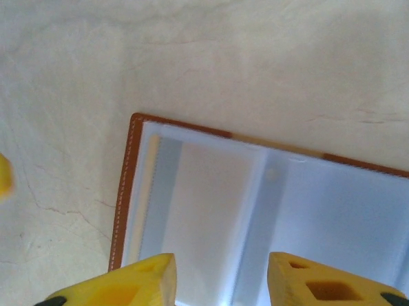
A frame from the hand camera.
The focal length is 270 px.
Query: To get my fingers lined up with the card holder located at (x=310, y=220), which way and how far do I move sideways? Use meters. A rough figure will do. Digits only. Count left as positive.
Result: -0.04
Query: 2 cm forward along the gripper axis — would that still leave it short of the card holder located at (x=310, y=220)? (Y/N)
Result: Y
